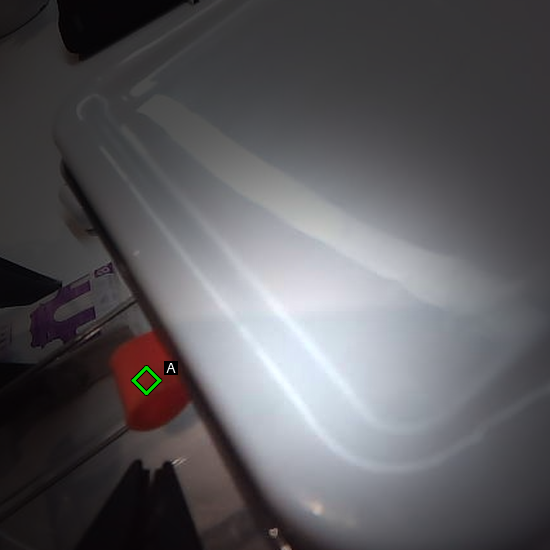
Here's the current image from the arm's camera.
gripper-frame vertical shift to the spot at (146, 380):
13 mm up
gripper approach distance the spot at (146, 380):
11 mm
